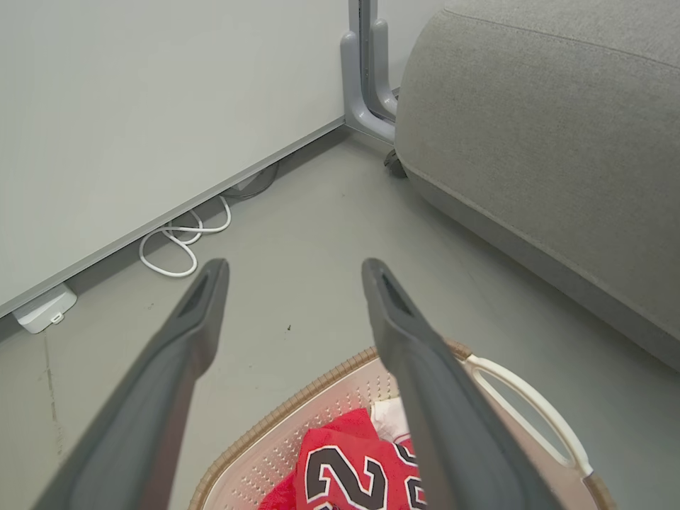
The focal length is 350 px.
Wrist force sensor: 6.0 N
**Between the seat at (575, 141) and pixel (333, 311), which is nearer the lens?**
The seat at (575, 141)

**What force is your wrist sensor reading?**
My wrist force sensor reads 6.0 N.

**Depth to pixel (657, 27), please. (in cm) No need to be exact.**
30 cm

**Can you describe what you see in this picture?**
Two gripper fingers reach out over a grey floor, with a laundry basket holding red fabric below them, a grey upholstered piece of furniture on the right and a white panel with a loose cable under it on the left.

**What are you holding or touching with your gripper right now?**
Nothing that I can see.

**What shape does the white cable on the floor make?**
It lies in loose, curving loops.

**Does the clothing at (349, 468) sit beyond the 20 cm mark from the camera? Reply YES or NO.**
YES

